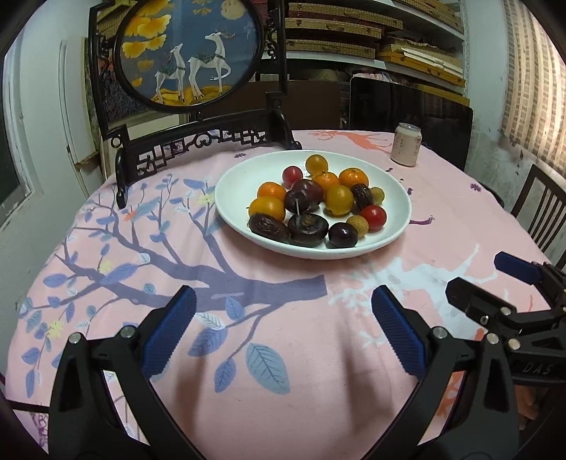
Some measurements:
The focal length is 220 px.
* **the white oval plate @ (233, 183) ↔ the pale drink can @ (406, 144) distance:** 37 centimetres
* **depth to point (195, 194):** 33 centimetres
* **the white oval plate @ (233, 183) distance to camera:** 30 centimetres
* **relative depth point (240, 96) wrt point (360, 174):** 71 centimetres
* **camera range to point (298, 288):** 19 centimetres
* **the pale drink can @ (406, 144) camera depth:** 40 centimetres
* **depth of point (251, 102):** 103 centimetres
